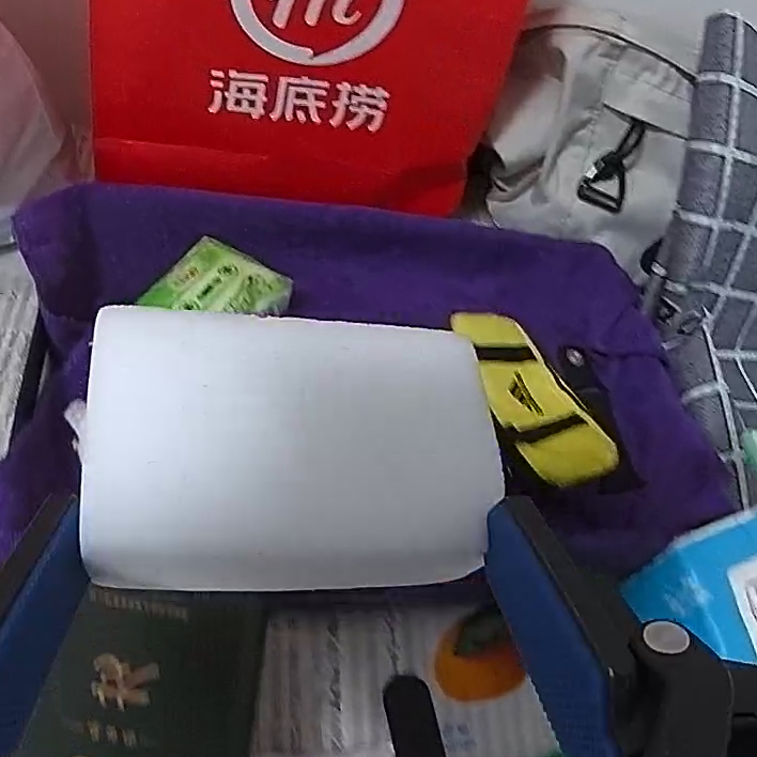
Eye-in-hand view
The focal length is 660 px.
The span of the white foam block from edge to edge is 5.1 centimeters.
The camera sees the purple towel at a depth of 33.9 centimeters.
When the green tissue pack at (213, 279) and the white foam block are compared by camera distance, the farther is the green tissue pack.
